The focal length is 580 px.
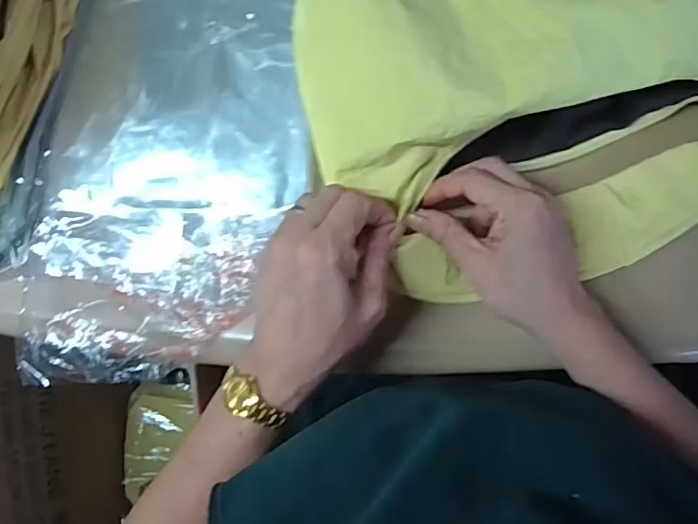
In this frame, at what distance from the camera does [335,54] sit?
14.11 inches

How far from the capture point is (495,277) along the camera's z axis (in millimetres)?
343

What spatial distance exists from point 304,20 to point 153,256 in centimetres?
21.2

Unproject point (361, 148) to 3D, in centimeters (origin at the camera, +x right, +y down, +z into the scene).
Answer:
(0.8, -7.2, 36.4)

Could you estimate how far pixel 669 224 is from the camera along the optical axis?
38.7cm

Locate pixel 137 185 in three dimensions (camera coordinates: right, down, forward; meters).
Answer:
(-0.169, -0.059, 0.440)

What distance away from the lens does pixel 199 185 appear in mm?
439

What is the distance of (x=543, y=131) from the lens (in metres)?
0.42

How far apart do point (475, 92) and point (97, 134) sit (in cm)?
31.0

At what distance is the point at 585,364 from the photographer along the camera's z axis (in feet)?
1.10

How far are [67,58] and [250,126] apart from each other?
0.642ft

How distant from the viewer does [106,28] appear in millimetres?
463

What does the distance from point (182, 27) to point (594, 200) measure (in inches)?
14.40

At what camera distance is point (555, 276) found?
330mm

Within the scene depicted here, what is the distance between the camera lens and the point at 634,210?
1.281 feet

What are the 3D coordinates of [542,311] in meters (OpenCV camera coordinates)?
(0.115, 0.031, 0.334)

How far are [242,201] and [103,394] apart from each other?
2.423 feet
